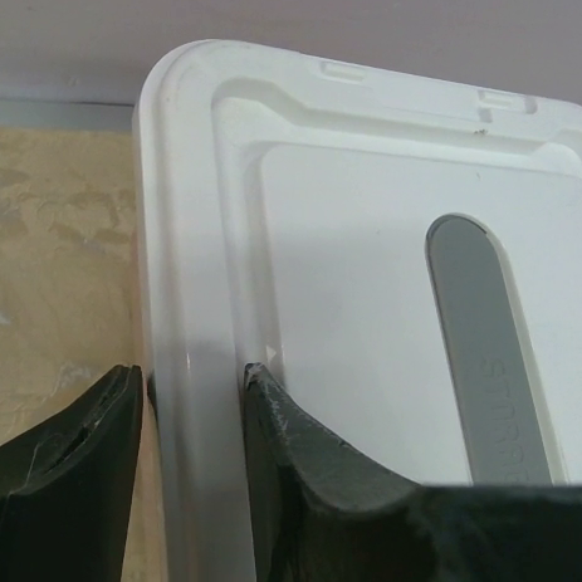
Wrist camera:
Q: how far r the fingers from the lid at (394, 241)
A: 0.079 metres
